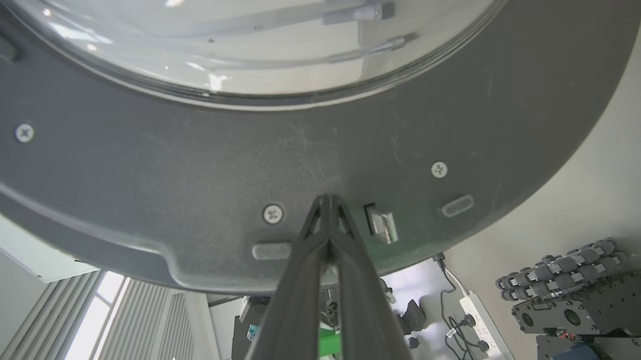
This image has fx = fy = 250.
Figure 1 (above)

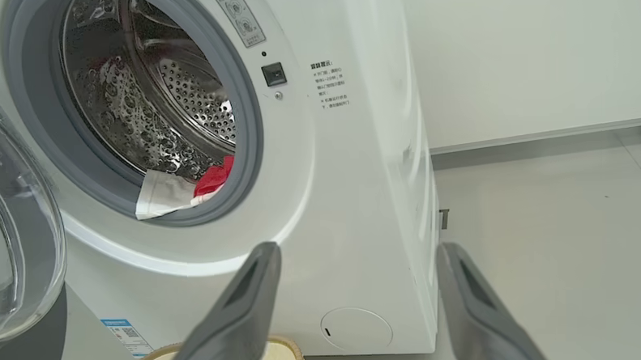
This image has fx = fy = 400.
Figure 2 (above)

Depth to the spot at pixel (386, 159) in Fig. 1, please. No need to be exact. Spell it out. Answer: Fourteen centimetres
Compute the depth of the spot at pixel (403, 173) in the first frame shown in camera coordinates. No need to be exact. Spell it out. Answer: Fourteen centimetres
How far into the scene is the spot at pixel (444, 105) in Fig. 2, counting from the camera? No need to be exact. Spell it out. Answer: Ninety-eight centimetres
